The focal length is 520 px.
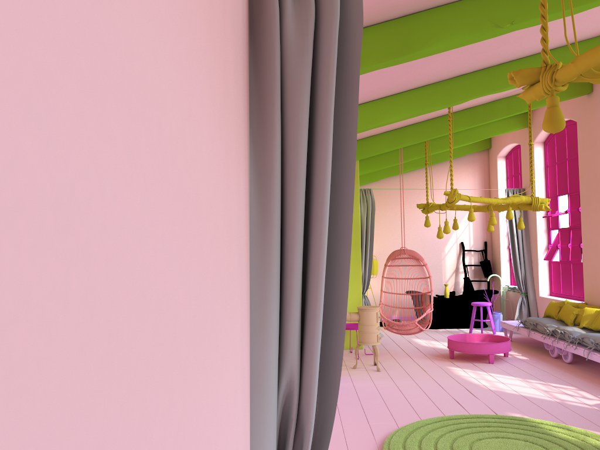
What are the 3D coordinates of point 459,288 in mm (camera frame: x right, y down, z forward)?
(3592, 1295, 11689)

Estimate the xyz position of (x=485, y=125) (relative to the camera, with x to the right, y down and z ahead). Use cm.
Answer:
(343, -196, 962)

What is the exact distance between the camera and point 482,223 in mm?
11748

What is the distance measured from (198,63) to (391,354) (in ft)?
24.9

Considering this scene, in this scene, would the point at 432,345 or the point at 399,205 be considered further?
the point at 399,205

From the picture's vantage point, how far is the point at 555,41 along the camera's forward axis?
5313mm

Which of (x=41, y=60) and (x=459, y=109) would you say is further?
(x=459, y=109)

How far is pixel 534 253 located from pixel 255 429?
9.19 meters

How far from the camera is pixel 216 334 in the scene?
39.5 inches

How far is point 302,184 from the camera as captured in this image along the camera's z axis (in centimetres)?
171

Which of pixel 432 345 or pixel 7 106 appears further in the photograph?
pixel 432 345

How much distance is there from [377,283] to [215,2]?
10.9 m

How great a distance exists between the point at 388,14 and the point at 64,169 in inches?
135

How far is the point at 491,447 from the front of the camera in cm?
400

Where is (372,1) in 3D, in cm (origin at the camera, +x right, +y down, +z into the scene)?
(44, -140, 317)

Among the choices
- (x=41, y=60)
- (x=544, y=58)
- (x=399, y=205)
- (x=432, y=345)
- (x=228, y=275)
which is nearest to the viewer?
(x=41, y=60)

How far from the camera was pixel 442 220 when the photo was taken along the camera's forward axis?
11.8 m

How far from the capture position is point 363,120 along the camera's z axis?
18.2 feet

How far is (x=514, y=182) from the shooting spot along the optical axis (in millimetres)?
10982

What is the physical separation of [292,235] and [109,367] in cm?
127

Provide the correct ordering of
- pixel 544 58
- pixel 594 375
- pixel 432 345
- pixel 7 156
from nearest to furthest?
pixel 7 156 → pixel 544 58 → pixel 594 375 → pixel 432 345

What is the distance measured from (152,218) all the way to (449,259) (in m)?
11.7

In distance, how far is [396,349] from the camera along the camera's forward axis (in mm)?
8335
